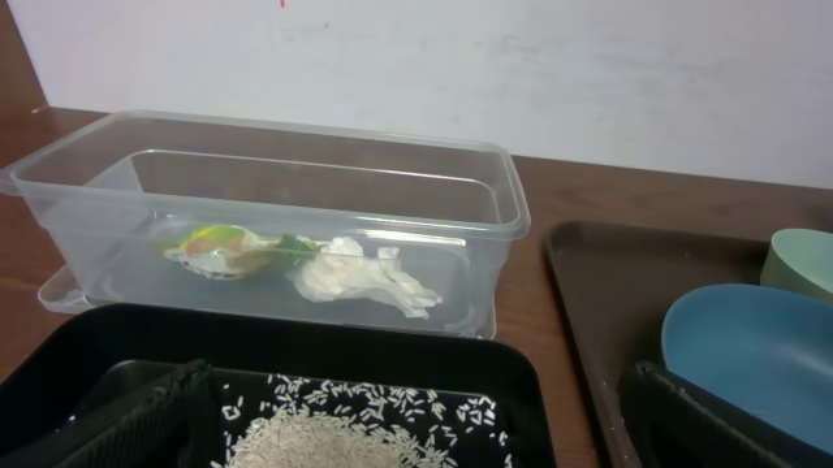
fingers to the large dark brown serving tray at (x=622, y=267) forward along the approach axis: 266 millimetres
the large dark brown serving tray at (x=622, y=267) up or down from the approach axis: down
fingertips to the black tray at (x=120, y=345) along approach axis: 127 millimetres
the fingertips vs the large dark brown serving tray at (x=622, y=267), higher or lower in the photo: lower
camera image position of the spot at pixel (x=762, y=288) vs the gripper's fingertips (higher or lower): higher
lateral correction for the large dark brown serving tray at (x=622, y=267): right
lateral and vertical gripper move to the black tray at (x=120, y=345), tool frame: 181 millimetres left; 100 millimetres down
